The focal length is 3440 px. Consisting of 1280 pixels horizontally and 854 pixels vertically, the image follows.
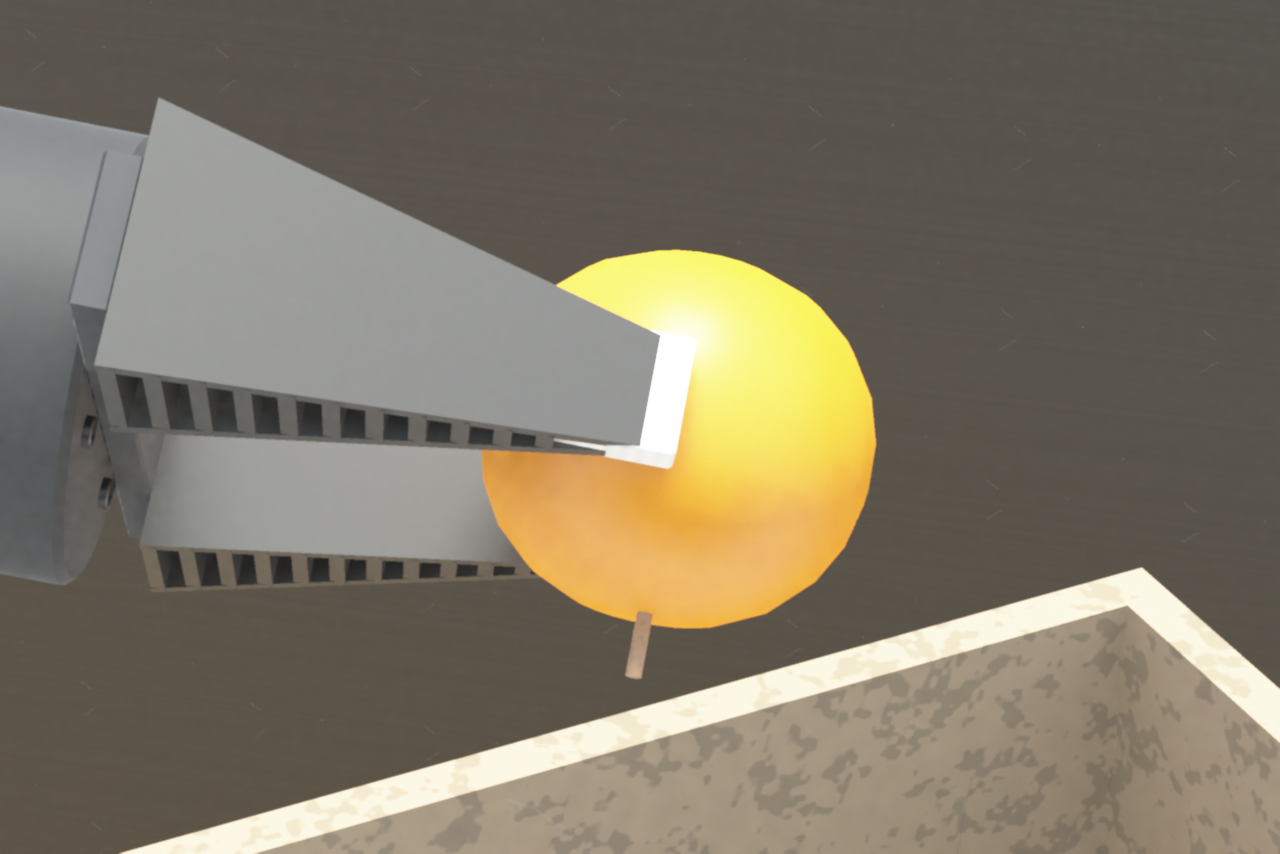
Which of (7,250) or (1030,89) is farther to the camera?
(1030,89)

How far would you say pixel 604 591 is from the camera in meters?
0.530

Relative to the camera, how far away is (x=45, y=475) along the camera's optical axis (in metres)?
0.509

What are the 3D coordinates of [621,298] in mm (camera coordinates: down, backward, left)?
(-20, -523, 3)

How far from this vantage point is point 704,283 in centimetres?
52.4

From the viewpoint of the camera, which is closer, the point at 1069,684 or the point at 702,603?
the point at 1069,684

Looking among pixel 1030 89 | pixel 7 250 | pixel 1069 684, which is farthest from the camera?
pixel 1030 89

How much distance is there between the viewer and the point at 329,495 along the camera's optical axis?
0.570 m

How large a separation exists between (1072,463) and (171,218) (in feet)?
1.428

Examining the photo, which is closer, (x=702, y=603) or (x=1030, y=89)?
(x=702, y=603)

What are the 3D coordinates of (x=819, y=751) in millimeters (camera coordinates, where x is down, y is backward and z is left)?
(37, -394, -21)

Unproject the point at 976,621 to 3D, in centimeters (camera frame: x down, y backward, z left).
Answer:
(2.3, -40.3, -3.9)

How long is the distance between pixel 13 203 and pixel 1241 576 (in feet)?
1.493

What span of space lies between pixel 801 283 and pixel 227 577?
311 mm

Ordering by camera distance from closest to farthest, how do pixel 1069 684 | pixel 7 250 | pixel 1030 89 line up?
pixel 1069 684 < pixel 7 250 < pixel 1030 89

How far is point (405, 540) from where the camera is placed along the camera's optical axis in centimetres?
56.9

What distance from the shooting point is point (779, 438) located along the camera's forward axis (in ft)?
1.695

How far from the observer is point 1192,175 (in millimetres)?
832

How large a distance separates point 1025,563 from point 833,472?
1.247 ft

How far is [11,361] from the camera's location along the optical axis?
0.504 meters

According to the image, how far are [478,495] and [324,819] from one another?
0.676 feet

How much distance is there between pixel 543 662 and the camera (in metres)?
0.943
